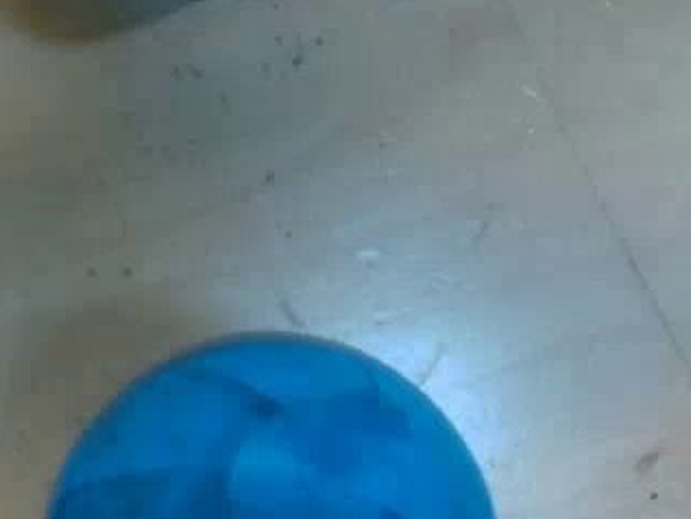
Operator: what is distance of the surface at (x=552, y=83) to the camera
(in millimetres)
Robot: 212mm
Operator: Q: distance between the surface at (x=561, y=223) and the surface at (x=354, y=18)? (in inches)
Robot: 1.8in
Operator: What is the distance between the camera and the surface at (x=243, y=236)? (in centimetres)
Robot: 20.0cm
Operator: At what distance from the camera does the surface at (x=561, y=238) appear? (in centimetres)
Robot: 21.1cm
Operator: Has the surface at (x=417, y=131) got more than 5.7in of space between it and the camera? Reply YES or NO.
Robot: YES
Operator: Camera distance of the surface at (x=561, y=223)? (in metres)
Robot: 0.211m
